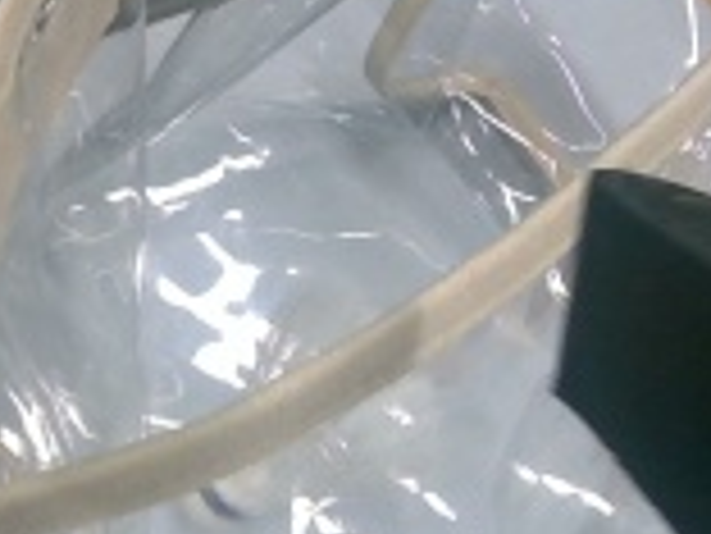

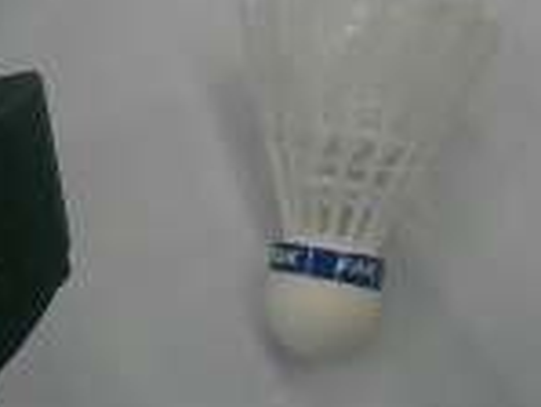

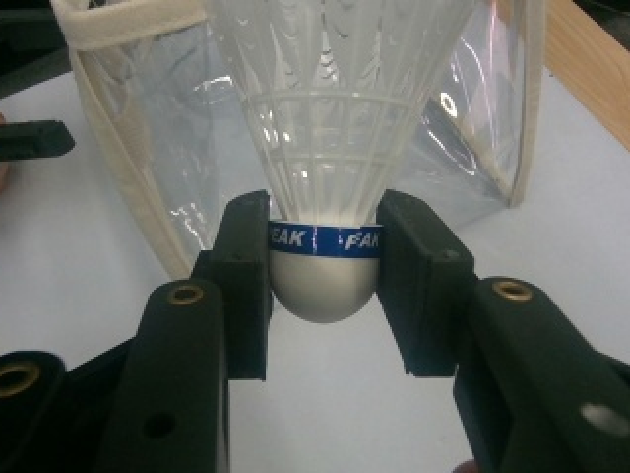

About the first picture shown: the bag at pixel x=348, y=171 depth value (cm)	39
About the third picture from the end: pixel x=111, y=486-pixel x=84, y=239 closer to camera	pixel x=111, y=486
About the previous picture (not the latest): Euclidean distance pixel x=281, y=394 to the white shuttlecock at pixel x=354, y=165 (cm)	5
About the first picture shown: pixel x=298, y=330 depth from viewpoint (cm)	36
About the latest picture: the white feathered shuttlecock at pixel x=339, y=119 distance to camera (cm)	8
